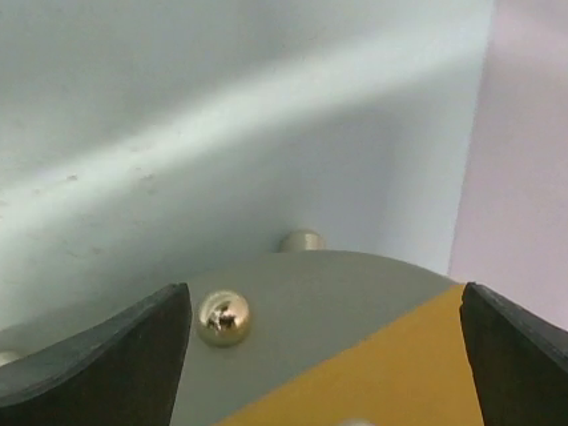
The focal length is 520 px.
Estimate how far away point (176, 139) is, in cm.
21.5
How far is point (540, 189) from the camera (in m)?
0.347
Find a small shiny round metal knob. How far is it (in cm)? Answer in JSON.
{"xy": [222, 318], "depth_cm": 19.9}
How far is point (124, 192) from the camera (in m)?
0.212
